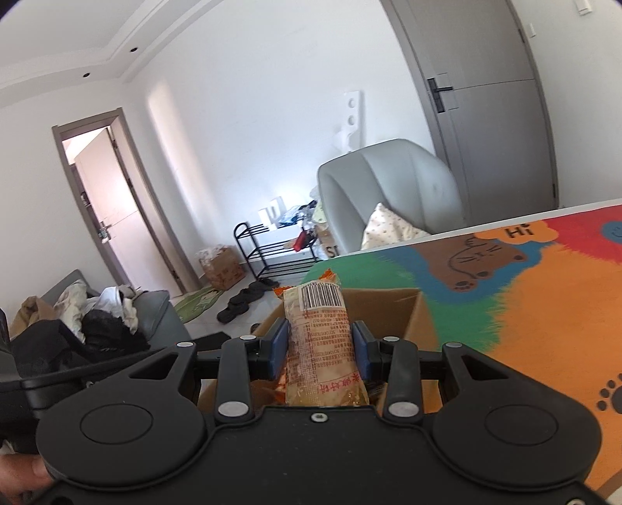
Measured across, the barcode comes to 2 cm.
The estimated depth of the box seen at x=223, y=270 from the camera is 249 cm.
The box seen at x=223, y=270 and the barcode seen at x=316, y=295 sit about 250 cm from each other.
